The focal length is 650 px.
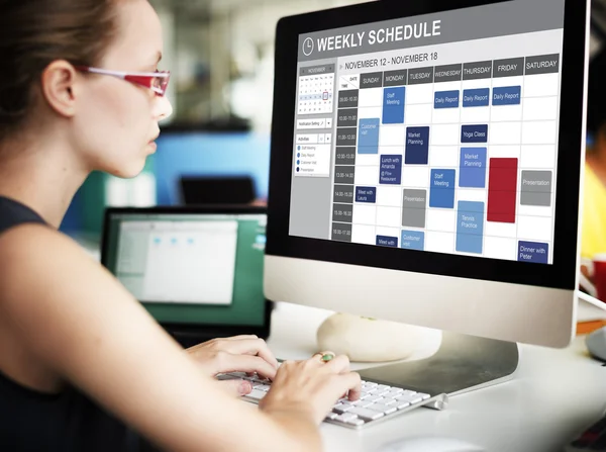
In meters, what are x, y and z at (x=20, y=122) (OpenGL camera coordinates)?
(-0.29, 0.11, -0.67)

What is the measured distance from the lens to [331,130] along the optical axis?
1.01 meters

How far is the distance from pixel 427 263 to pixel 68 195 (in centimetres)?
47

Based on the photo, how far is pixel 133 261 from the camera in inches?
51.3

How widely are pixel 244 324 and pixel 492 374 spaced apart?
0.49 m

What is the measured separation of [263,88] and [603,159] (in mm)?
3841

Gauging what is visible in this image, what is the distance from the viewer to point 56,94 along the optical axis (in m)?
0.67

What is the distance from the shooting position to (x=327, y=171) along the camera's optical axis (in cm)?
101

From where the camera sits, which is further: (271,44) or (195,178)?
(271,44)

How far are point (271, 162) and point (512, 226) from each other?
0.45 meters

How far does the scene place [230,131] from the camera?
277cm

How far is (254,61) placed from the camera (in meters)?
6.04

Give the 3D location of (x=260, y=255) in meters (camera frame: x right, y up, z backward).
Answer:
(-0.08, -0.06, -1.25)

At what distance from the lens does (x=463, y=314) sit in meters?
0.86

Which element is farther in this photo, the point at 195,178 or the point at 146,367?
the point at 195,178

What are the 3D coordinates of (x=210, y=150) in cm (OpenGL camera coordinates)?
(-40, 33, -279)

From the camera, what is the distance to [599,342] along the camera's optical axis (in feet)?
3.42

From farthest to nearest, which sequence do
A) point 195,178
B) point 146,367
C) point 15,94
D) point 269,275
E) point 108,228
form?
point 195,178 > point 108,228 > point 269,275 > point 15,94 > point 146,367

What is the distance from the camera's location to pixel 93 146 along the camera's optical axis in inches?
28.3

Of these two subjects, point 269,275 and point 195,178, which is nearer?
point 269,275

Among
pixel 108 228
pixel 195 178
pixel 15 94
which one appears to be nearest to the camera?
pixel 15 94

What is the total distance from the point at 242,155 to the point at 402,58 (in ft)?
6.26

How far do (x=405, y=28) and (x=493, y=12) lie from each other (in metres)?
0.14
